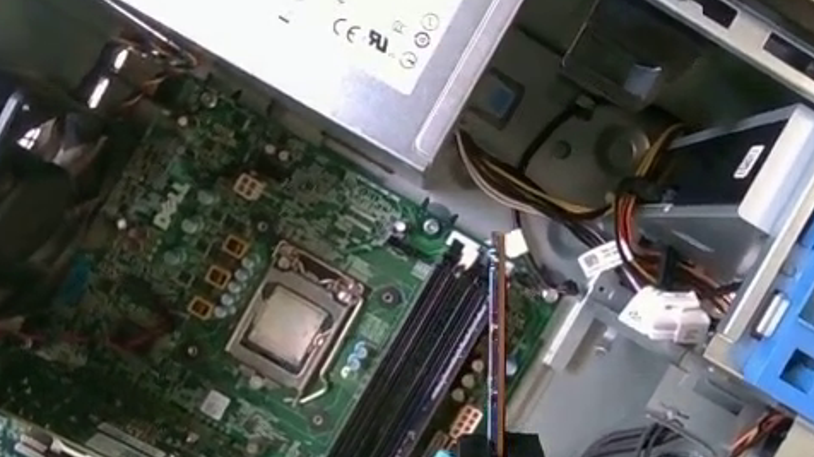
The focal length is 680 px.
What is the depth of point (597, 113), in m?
0.36
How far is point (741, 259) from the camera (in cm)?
27.1
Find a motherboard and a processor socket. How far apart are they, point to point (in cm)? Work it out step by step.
Motherboard: at (255, 351), depth ~ 35.1 cm
Processor socket: at (303, 305), depth ~ 35.0 cm
Offset across the image ~ 3.5 cm
Depth offset = 35.1 - 35.0 = 0.1 cm
Straight-line distance = sqrt(offset across the image**2 + depth offset**2) = sqrt(3.5**2 + 0.1**2) = 3.5 cm
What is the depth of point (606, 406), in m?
0.38
